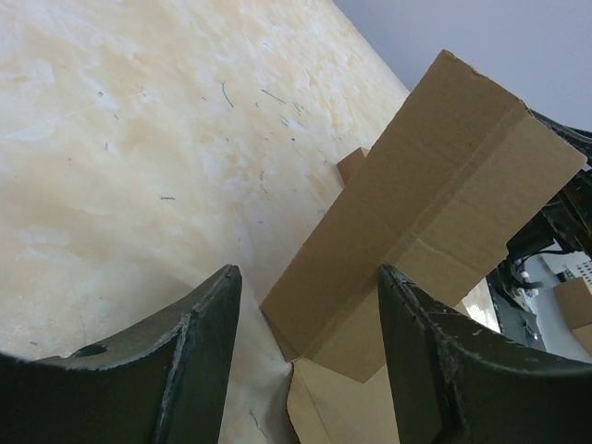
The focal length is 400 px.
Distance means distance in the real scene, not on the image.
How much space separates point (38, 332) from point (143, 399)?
0.08 metres

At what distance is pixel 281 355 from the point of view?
18.2 centimetres

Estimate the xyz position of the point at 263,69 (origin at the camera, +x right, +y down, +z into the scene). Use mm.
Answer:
(-25, -118, 310)

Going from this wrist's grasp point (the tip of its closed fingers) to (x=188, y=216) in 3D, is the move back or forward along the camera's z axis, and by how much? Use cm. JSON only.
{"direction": "forward", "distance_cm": 3.4}

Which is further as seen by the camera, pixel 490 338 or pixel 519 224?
pixel 519 224

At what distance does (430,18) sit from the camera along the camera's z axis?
2.116 feet

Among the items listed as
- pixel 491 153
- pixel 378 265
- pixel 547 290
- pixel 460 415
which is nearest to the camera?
pixel 460 415

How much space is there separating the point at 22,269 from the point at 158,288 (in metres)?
0.04

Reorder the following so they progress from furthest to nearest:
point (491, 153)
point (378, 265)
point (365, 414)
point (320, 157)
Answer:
point (320, 157) > point (365, 414) > point (378, 265) > point (491, 153)

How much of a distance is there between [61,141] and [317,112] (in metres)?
0.23

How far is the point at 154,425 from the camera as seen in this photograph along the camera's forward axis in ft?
0.23

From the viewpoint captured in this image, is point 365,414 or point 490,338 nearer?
point 490,338

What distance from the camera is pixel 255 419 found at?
0.16 m

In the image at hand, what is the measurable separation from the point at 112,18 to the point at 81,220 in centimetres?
12.6

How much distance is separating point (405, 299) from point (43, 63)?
0.17 m

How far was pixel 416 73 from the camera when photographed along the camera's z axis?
2.331 feet

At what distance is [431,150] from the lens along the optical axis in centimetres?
13.0

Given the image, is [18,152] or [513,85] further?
[513,85]

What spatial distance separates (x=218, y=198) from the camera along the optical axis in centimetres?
20.3

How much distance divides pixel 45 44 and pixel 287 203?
141 millimetres

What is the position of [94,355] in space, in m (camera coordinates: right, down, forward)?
(-0.034, 0.023, 0.069)

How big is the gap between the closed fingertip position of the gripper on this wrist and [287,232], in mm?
83

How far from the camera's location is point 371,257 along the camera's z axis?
150 mm

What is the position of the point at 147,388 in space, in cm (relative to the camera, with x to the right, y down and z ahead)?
(-2.4, 2.7, 6.6)

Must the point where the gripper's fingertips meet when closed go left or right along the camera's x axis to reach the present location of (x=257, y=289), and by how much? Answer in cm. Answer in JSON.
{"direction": "left", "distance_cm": 2.3}

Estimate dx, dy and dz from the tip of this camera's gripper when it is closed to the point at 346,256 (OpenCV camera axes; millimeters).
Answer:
(15, -6, 7)

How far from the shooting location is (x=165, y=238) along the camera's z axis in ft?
0.55
